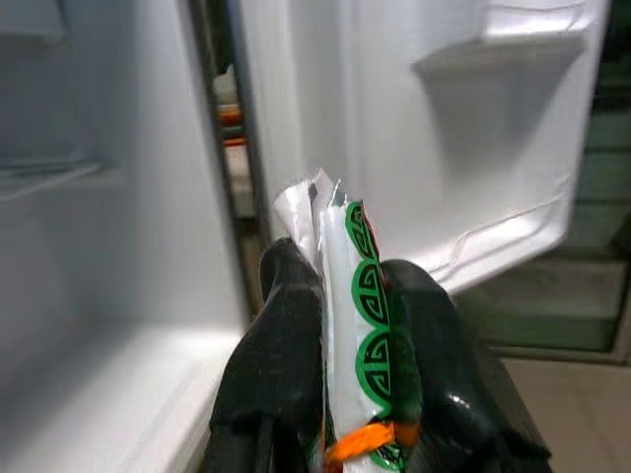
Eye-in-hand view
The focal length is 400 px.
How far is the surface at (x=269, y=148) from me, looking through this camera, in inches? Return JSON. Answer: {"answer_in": 11.1}
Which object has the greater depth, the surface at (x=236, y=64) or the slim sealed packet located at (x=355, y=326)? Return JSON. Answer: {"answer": "surface at (x=236, y=64)"}
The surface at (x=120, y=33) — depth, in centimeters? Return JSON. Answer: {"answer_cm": 28.9}
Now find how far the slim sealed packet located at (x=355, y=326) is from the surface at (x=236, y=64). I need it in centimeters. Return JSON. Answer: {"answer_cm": 24.1}
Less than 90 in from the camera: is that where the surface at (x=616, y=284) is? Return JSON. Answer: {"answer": true}
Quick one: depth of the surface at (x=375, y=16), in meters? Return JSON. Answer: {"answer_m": 0.315}
